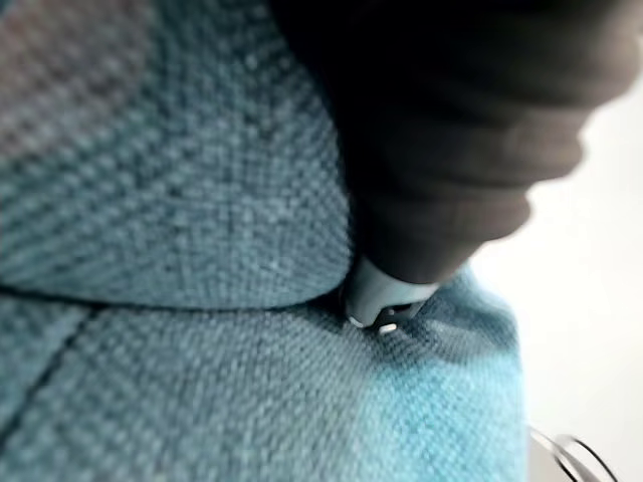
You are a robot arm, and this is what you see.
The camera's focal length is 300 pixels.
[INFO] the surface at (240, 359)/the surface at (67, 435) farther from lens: the surface at (240, 359)
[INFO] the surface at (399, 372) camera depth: 9 cm
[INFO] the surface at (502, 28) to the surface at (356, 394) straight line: 8 cm
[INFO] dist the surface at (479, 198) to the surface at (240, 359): 6 cm
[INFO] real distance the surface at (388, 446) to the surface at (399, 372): 2 cm
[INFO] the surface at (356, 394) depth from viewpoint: 8 cm
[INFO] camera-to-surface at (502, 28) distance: 4 cm
